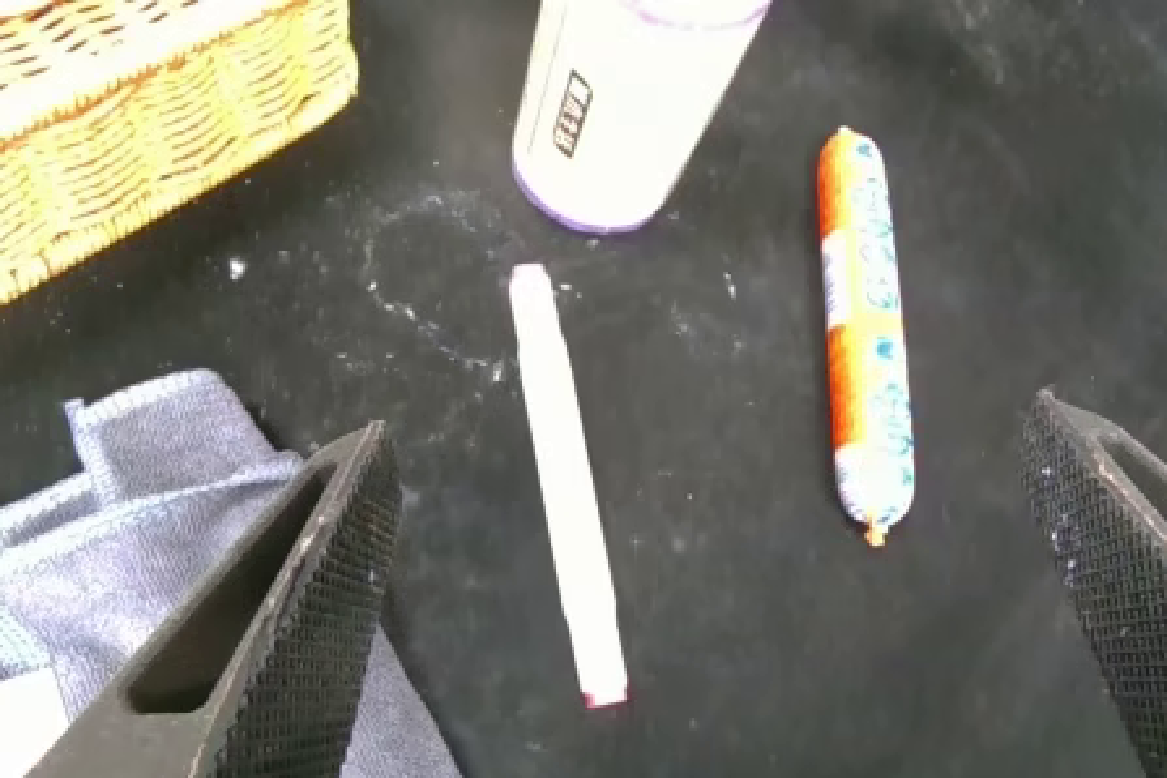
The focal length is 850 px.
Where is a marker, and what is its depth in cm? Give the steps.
Position in the image: (565, 489)
Endpoints: (524, 264), (608, 705)
Size in the image = sqrt((608 - 524)^2 + (705 - 264)^2) = 449 px
Physical size: about 15.6 cm
Depth = focal length * physical size / size in the image = 850 * 15.6 / 449 = 29.5 cm
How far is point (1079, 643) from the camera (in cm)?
33.0
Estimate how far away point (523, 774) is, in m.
0.26
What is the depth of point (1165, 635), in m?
0.09
